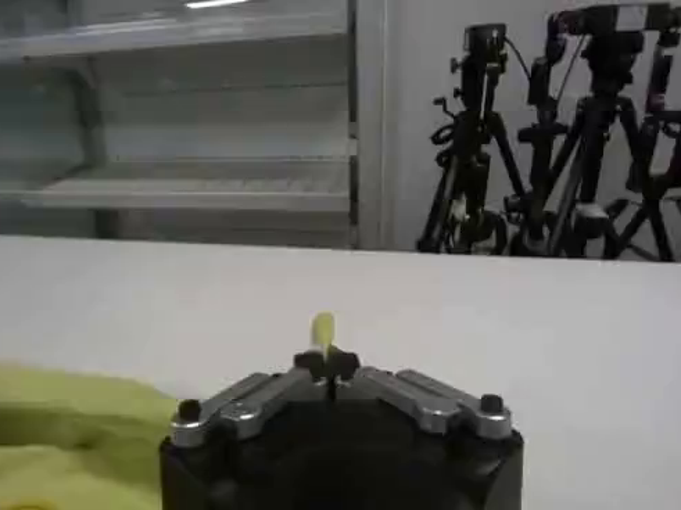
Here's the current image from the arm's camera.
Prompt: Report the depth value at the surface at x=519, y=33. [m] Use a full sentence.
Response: The surface at x=519, y=33 sits 1.32 m from the camera.

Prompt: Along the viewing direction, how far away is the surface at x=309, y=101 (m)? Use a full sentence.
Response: The depth of the surface at x=309, y=101 is 1.31 m.

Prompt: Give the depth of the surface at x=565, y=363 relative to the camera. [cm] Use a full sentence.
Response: The camera sees the surface at x=565, y=363 at a depth of 36 cm.

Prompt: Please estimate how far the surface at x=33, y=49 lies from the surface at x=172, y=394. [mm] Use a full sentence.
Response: From the surface at x=33, y=49 to the surface at x=172, y=394 it is 1090 mm.

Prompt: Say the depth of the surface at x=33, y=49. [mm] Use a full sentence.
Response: In camera coordinates, the surface at x=33, y=49 has a depth of 1036 mm.

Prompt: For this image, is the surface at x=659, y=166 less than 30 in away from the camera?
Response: Nope

